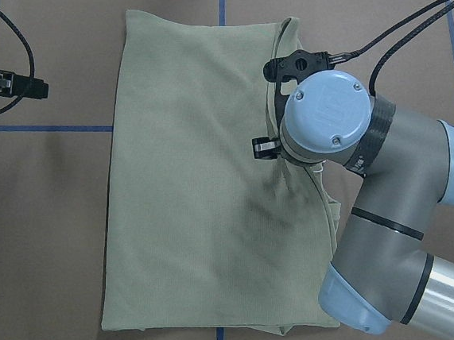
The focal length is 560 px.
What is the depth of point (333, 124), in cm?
51.1
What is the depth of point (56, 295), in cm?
80.1
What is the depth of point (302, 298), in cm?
80.1
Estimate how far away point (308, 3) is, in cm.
99.0
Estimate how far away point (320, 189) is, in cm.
83.0
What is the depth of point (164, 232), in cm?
83.5
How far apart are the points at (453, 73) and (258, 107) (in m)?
0.339
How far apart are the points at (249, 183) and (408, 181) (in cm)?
35.5
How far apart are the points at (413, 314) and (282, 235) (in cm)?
31.9
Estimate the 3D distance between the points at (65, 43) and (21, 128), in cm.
17.5
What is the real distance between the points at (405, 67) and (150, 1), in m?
0.459
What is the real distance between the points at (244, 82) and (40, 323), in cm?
49.0
